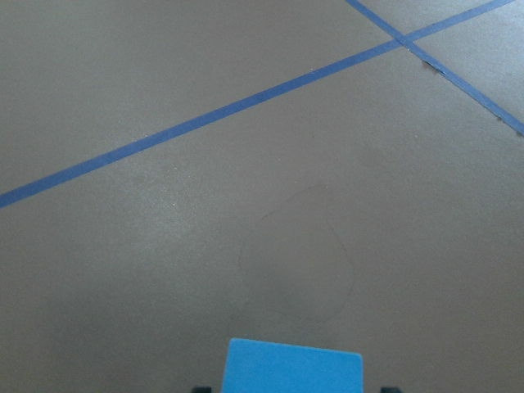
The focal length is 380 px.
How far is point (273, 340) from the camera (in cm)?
19.4
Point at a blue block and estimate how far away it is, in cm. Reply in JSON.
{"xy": [259, 368], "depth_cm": 14.2}
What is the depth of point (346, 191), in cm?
24.5
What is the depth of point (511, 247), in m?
0.22
